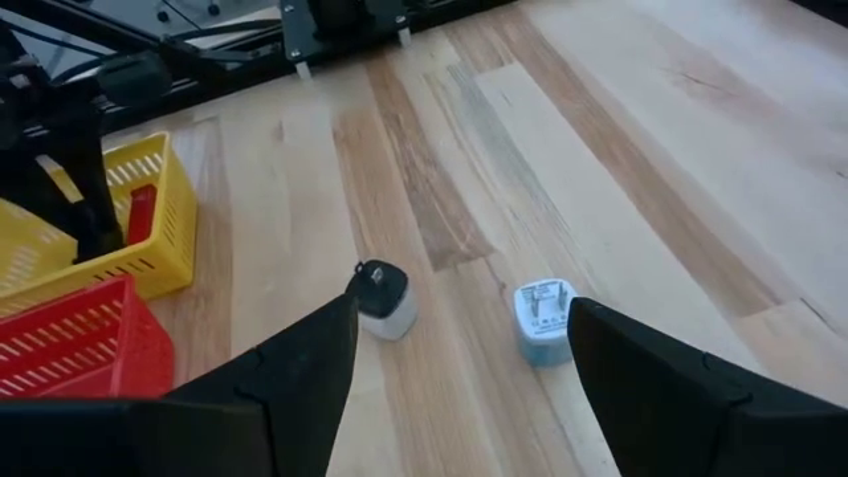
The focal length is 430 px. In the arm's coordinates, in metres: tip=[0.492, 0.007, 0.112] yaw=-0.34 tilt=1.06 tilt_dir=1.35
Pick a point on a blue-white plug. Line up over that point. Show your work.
Blue-white plug: at (542, 319)
Spot straight below the gripper: (500, 442)
Offset right in the picture ≈ 0.026 m
Offset up in the picture ≈ 0.042 m
Picture right, in the arm's axes = (cos(yaw), sin(yaw)) = (cos(-0.34), sin(-0.34)) = (0.943, -0.333)
Picture up, in the arm's axes = (-sin(yaw), cos(yaw)) = (0.333, 0.943)
Move = offset right · picture right + offset up · picture up = 0.026 · (0.943, -0.333) + 0.042 · (0.333, 0.943) = (0.039, 0.031) m
Target = tip + move = (0.492, 0.007) + (0.039, 0.031) = (0.531, 0.038) m
Distance to move = √(0.039² + 0.031²) = 0.050 m
Already lined up (within 0.02 m)? 0.050 ≥ 0.02, so no
